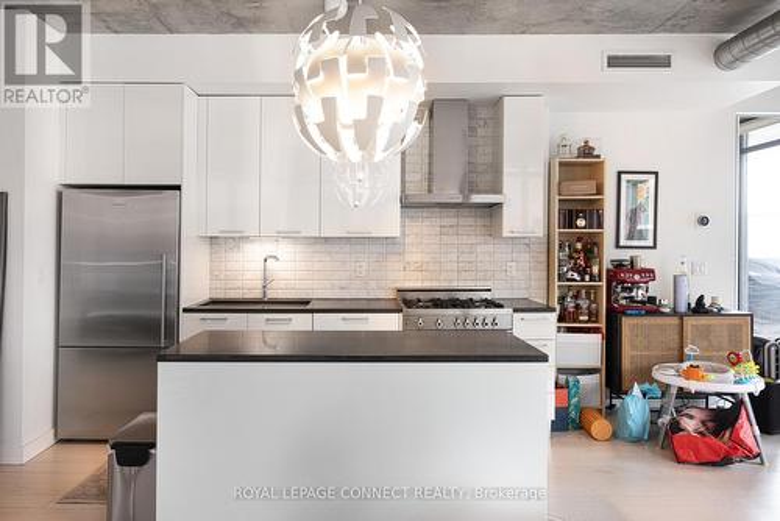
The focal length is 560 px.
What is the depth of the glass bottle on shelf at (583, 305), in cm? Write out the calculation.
Opposite edges: (582, 289), (582, 322)
Actual size ≈ 28.8 cm
Apparent size = 322 - 289 = 33 px
Depth = focal length · actual size / apparent size = 560 · 28.8 / 33 = 488.7 cm
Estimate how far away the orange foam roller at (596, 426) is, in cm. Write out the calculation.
Opposite edges: (582, 408), (609, 439)
Actual size ≈ 32.9 cm
Apparent size = √((609 - 582)² + (439 - 408)²) = 41 px
Depth = focal length · actual size / apparent size = 560 · 32.9 / 41 = 449.4 cm
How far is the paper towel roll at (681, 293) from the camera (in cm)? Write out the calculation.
Opposite edges: (681, 273), (681, 313)
Actual size ≈ 35.8 cm
Apparent size = 313 - 273 = 40 px
Depth = focal length · actual size / apparent size = 560 · 35.8 / 40 = 501.2 cm
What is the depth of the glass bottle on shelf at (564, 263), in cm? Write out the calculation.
Opposite edges: (564, 240), (564, 281)
Actual size ≈ 36.1 cm
Apparent size = 281 - 240 = 41 px
Depth = focal length · actual size / apparent size = 560 · 36.1 / 41 = 493.1 cm
